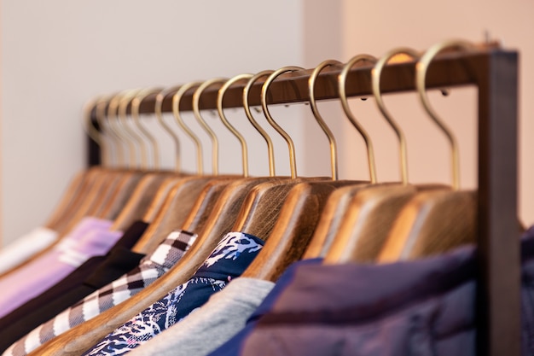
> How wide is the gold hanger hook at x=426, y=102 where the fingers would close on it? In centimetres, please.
4.6 centimetres
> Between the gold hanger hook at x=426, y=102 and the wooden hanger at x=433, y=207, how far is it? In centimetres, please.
6.7 centimetres
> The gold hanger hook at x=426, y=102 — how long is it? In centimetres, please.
9.0 centimetres
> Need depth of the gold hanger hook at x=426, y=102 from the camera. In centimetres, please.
71.5 centimetres
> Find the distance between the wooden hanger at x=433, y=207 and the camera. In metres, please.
0.699 metres
